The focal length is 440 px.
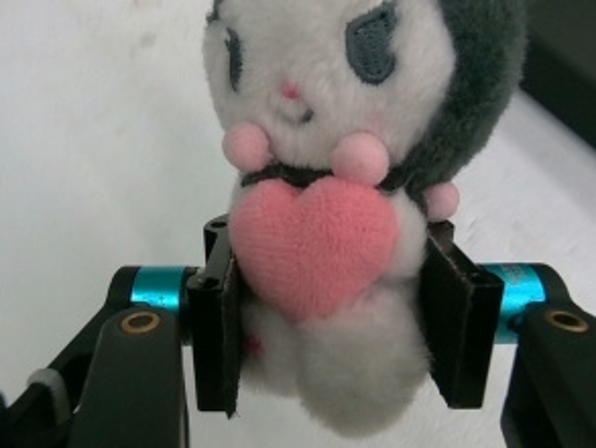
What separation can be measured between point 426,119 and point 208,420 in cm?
13.7

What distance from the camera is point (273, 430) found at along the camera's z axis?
16.1 centimetres

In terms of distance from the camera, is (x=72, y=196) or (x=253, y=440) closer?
(x=253, y=440)

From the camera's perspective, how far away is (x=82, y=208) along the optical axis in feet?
0.638

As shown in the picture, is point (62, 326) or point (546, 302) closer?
point (546, 302)

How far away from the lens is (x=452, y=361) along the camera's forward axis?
8.1 centimetres

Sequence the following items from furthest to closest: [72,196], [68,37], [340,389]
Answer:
[68,37]
[72,196]
[340,389]

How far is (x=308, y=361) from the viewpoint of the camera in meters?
0.083

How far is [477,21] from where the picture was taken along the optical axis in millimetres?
70

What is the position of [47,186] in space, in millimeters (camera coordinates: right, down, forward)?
(-115, -17, 198)

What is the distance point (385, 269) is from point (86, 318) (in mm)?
141

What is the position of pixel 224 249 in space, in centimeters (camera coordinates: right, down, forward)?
(-1.4, 0.5, 8.7)

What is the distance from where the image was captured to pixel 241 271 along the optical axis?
0.282ft

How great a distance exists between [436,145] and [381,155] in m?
0.010

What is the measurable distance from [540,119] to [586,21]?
81 mm

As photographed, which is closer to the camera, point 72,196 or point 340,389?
point 340,389

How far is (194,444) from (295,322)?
10.5 cm

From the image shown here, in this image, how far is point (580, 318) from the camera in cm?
6.9

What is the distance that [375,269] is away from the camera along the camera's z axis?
7.9 cm

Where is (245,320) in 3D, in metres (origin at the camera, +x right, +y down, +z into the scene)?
(-0.011, 0.019, 0.088)

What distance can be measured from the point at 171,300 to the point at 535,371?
0.059 m

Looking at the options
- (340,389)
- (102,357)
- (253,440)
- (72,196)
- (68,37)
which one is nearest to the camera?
(102,357)

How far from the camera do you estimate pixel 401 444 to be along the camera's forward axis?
0.533 feet
